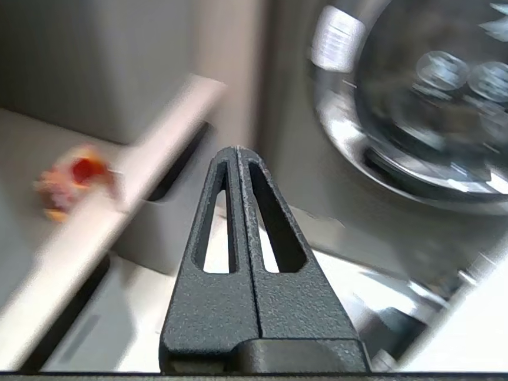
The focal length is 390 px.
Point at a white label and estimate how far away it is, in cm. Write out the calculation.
Position in the image: (339, 29)
Endpoints: (327, 69), (345, 12)
Apparent size = sqrt((345 - 327)^2 + (69 - 12)^2) = 60 px
Actual size ≈ 9.2 cm
Distance = focal length * actual size / apparent size = 390 * 9.2 / 60 = 59.8 cm
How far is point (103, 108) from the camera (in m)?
0.599
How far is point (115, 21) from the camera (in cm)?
48.0
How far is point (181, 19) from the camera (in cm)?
62.6
